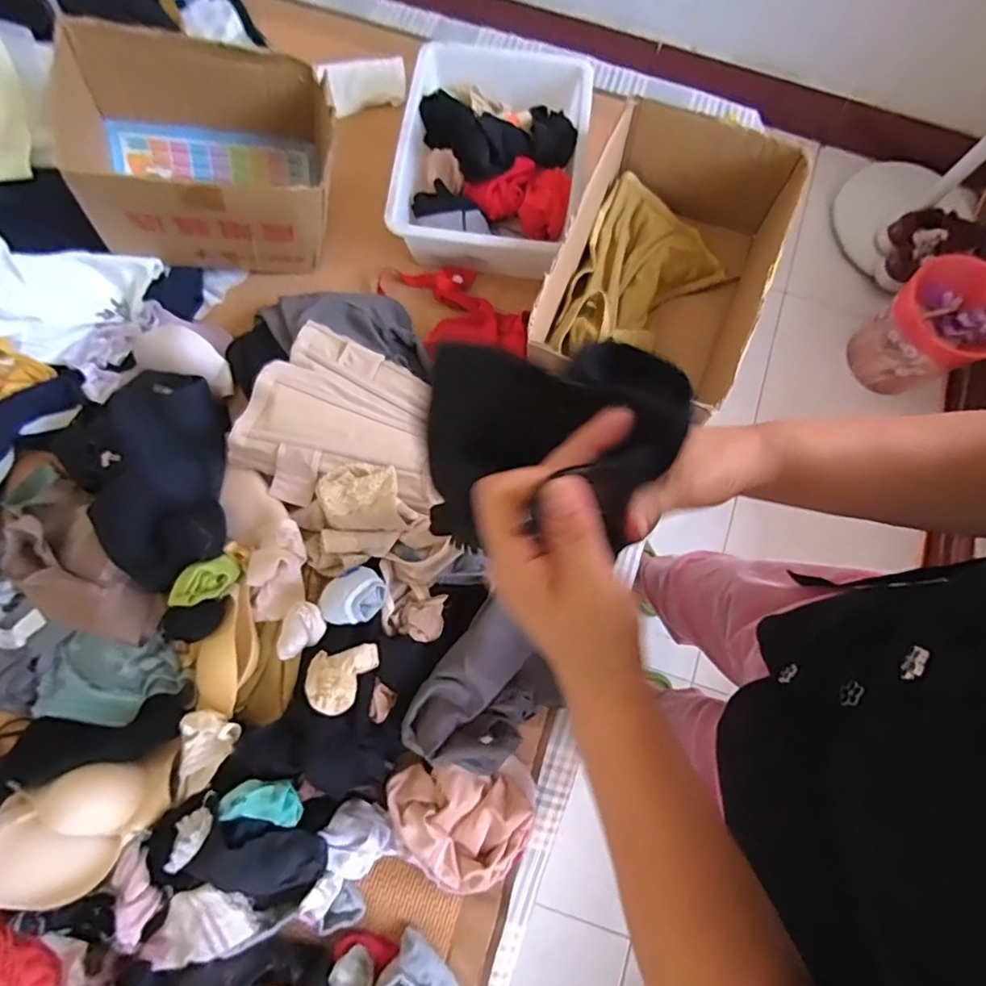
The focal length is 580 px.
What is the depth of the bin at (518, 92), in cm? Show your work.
Endpoints: (506, 48), (474, 268)
Actual size ≈ 34.9 cm
Apparent size = √((506 − 474)² + (268 − 48)²) = 222 px
Distance = focal length × actual size / apparent size = 580 × 34.9 / 222 = 91.2 cm
